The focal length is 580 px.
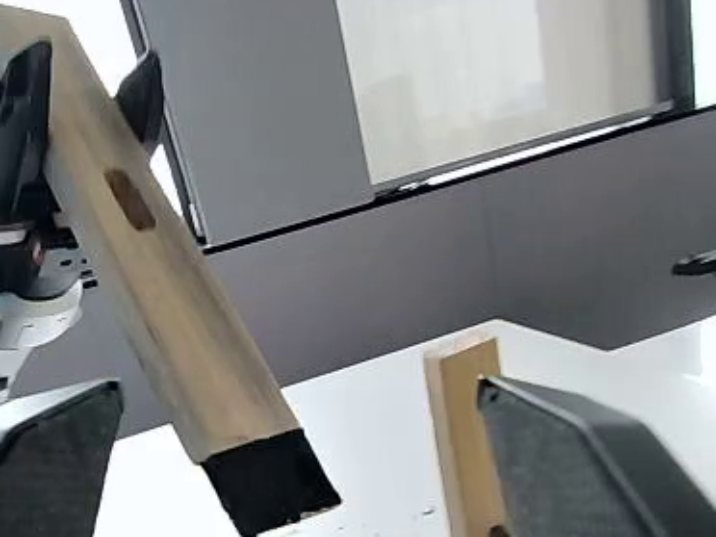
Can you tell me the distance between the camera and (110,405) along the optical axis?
0.095m

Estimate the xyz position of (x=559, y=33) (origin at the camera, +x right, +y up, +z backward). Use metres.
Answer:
(0.558, 0.645, -1.813)

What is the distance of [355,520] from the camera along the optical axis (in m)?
0.543

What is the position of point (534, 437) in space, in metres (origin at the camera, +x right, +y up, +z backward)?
(0.025, -0.024, -0.083)

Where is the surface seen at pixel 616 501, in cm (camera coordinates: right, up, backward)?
(2.8, -2.6, -6.3)

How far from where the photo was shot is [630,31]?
1875 mm

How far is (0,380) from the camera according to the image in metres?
0.377

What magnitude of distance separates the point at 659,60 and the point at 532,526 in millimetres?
2116

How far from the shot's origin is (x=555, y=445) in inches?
3.00

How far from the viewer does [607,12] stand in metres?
1.849

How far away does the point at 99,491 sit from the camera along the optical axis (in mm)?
88

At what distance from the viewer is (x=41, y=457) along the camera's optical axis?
71 mm

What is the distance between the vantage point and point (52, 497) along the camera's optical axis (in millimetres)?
73
